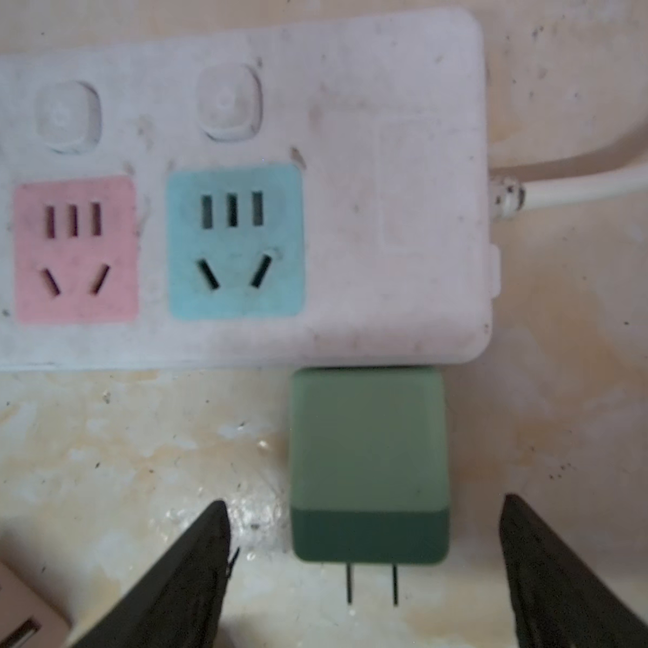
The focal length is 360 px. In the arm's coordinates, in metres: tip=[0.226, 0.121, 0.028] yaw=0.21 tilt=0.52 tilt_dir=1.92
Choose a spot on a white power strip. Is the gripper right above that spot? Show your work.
White power strip: at (223, 198)
Spot straight below the gripper: (360, 525)
Offset right in the picture ≈ -0.035 m
Offset up in the picture ≈ 0.078 m
Picture right, in the arm's axes = (cos(yaw), sin(yaw)) = (cos(0.21), sin(0.21)) = (0.978, 0.208)
Picture up, in the arm's axes = (-sin(yaw), cos(yaw)) = (-0.208, 0.978)
Move = offset right × picture right + offset up × picture up = -0.035 × (0.978, 0.208) + 0.078 × (-0.208, 0.978) = (-0.050, 0.069) m
Target = tip + move = (0.226, 0.121) + (-0.050, 0.069) = (0.176, 0.190) m
Length of the move = √((-0.050)² + 0.069²) = 0.085 m
Lined up (within 0.02 m)? 0.085 ≥ 0.02, so no
